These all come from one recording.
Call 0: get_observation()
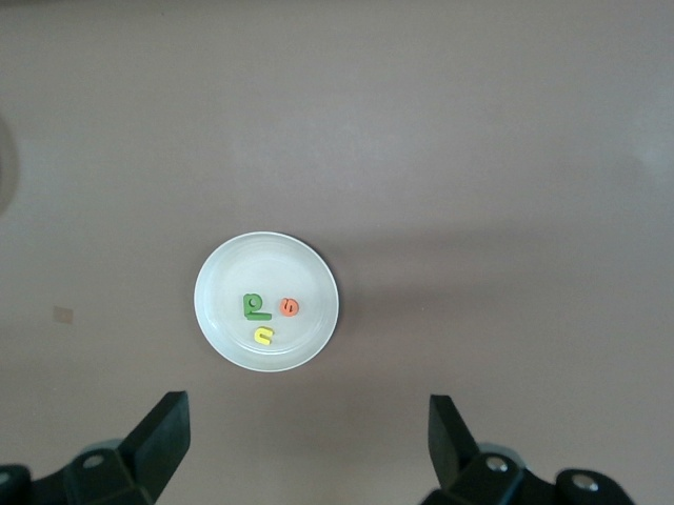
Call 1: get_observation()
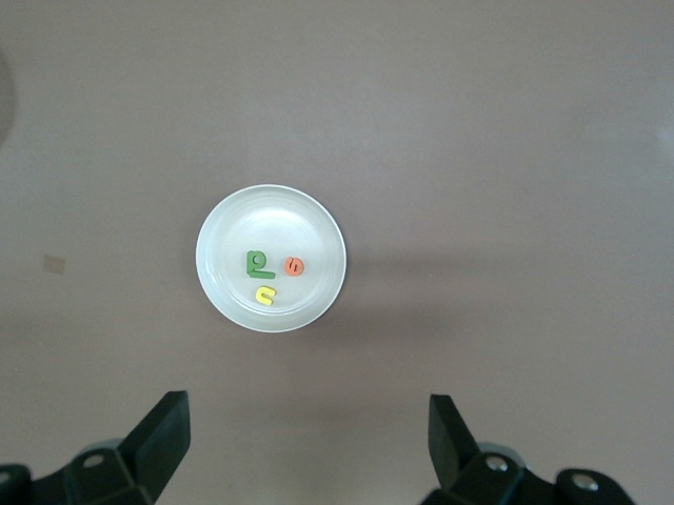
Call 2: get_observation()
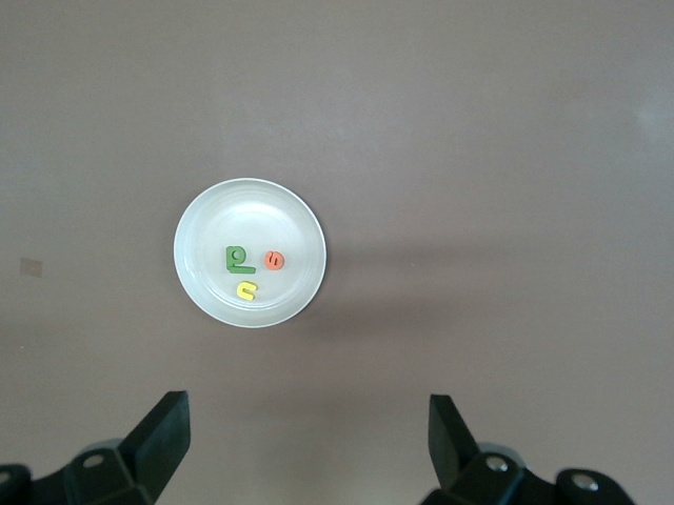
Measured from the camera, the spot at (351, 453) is 24 in away.
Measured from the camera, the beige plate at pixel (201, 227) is 21 in away.
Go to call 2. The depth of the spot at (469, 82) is 20 in.
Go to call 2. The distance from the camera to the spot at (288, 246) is 22 in.
